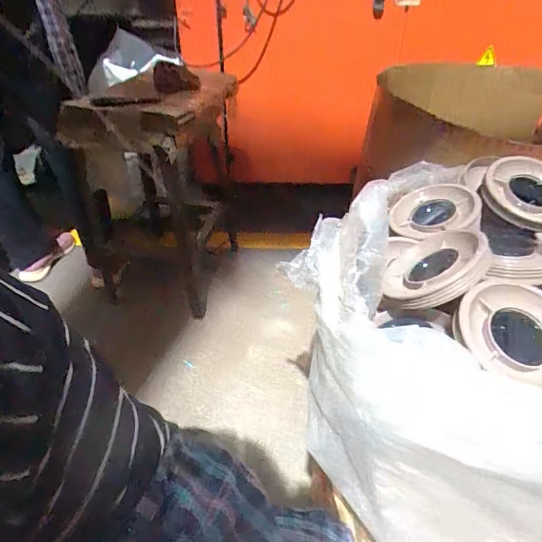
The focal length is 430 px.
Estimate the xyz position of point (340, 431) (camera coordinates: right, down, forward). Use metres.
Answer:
(0.067, 0.153, 0.411)

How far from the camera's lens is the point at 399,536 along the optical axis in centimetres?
37.0

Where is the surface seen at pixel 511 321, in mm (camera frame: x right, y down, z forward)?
(249, 53, 447)

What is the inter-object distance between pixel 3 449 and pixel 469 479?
0.318 meters

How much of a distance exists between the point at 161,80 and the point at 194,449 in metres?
1.061

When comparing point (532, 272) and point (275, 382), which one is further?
point (275, 382)

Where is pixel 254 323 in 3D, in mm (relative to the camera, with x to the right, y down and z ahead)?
(-50, 162, 1339)

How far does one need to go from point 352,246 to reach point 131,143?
62.2 centimetres

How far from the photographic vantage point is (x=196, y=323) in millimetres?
1265

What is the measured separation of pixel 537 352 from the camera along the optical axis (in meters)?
0.439

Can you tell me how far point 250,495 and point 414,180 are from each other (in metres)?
0.557

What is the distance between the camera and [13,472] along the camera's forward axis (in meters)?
0.207

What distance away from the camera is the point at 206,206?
149.9 centimetres

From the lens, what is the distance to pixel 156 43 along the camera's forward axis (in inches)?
57.38

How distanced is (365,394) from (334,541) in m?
0.156

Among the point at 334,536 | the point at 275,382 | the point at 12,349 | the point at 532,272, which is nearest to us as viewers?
the point at 12,349

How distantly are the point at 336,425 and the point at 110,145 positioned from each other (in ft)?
2.608

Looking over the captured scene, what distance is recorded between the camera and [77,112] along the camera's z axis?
0.924 meters

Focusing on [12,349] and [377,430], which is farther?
[377,430]

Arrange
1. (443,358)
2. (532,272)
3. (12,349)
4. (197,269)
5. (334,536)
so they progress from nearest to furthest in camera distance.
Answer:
(12,349) → (443,358) → (334,536) → (532,272) → (197,269)

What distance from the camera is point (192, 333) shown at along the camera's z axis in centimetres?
126.9

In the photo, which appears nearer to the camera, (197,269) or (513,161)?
(513,161)

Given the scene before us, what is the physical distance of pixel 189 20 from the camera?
124.3cm
